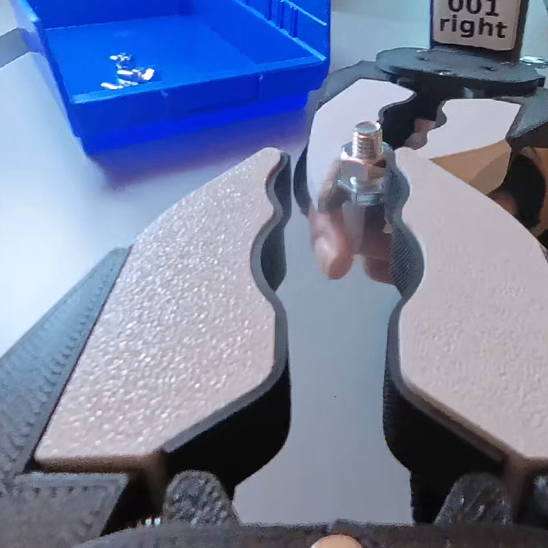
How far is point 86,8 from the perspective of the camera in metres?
0.584

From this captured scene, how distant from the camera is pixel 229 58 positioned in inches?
21.41

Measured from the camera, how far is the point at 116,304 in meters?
0.088

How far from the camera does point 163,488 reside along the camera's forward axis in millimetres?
69

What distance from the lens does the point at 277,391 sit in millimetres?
77

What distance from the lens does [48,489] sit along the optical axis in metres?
0.068

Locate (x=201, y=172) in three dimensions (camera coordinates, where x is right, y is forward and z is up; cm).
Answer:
(-5.0, 40.0, 7.7)

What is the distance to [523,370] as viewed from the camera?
2.86 inches

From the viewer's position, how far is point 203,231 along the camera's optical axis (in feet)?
0.331

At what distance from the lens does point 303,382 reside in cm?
27.5
